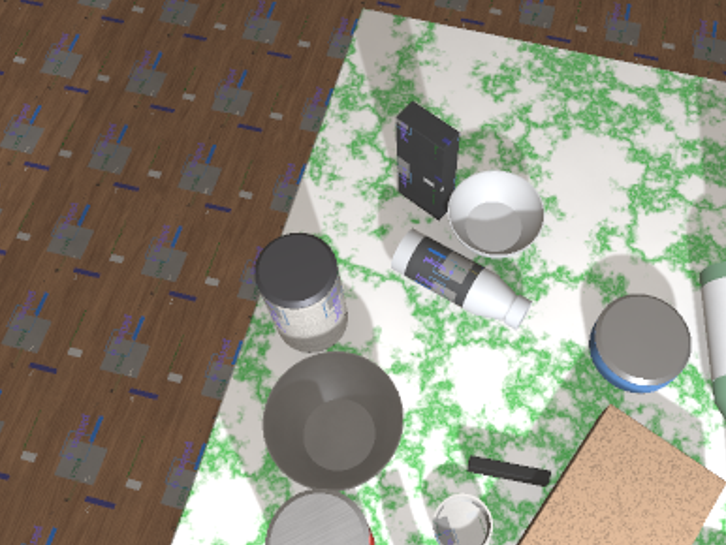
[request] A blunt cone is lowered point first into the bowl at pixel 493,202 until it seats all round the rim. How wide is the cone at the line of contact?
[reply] 88 millimetres
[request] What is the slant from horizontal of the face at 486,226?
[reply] 0°
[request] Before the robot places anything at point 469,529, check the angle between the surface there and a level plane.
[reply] 0°
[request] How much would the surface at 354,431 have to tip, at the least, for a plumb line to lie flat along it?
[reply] 90°
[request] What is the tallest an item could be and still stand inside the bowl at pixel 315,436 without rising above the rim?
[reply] 58 millimetres
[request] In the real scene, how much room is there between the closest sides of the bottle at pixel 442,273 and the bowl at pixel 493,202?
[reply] 7 millimetres
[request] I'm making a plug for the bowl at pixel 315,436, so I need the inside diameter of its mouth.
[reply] 111 millimetres
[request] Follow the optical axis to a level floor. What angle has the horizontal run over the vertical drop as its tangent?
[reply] 24°
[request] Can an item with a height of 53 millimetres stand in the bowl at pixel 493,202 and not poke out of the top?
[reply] nope
